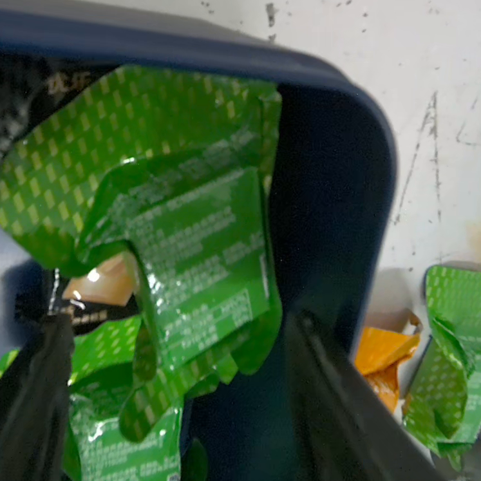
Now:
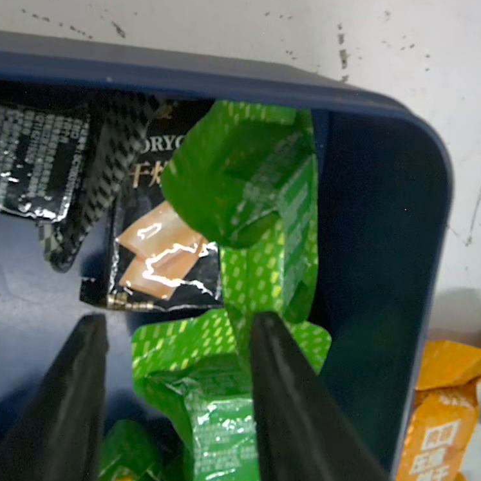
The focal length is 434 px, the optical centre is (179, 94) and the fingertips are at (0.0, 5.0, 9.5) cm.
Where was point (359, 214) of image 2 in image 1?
[285, 200]
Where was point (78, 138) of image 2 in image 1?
out of view
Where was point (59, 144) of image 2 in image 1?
out of view
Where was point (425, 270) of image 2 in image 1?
[364, 256]
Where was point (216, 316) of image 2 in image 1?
[113, 327]
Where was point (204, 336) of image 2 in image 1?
[99, 347]
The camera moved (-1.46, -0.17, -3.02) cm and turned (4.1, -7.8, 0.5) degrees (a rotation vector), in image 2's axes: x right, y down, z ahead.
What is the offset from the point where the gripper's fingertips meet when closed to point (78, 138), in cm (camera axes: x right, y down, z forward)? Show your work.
Match in image 1: out of view, so can't triangulate
Depth ≈ 11.9 cm
Right of the camera = (x - centre x) · depth / focal length = (78 - 179) · 11.9 / 434 = -2.8 cm
Down from the camera = (y - centre y) · depth / focal length = (138 - 94) · 11.9 / 434 = 1.2 cm
Offset = (right, down, depth) - fingertips = (-2.8, 1.2, 11.9) - (0.0, 5.0, 9.5) = (-2.8, -3.8, 2.4) cm
Is that point where the fingertips would close? no
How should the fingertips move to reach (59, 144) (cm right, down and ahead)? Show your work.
Match in image 1: out of view, so can't triangulate
Depth ≈ 11.8 cm
Right of the camera = (x - centre x) · depth / focal length = (59 - 179) · 11.8 / 434 = -3.3 cm
Down from the camera = (y - centre y) · depth / focal length = (144 - 94) · 11.8 / 434 = 1.4 cm
Offset = (right, down, depth) - fingertips = (-3.3, 1.4, 11.8) - (0.0, 5.0, 9.5) = (-3.3, -3.6, 2.3) cm
Is that point where the fingertips would close? no
